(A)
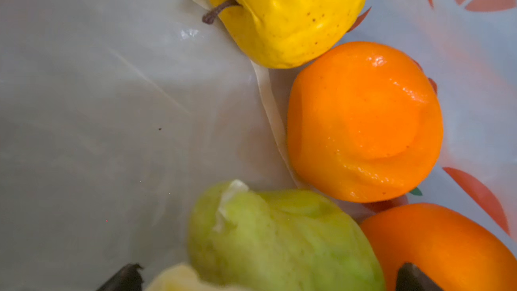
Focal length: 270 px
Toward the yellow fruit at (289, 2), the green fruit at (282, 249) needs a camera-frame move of 4 mm to the right, 73 mm up and 27 mm forward.
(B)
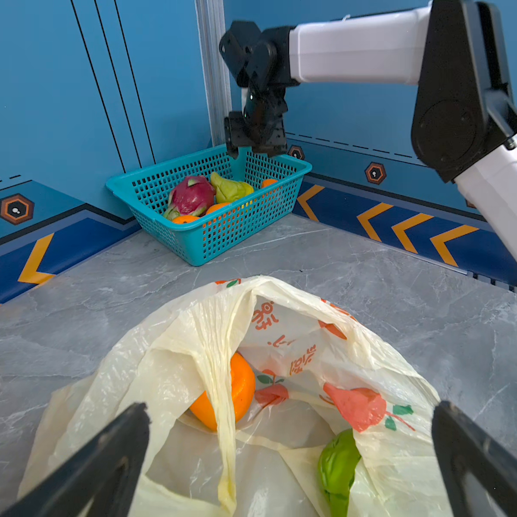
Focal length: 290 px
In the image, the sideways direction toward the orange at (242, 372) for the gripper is left.
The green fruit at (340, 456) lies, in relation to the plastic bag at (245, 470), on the right side of it in the image.
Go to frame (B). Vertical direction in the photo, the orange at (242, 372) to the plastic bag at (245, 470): down.
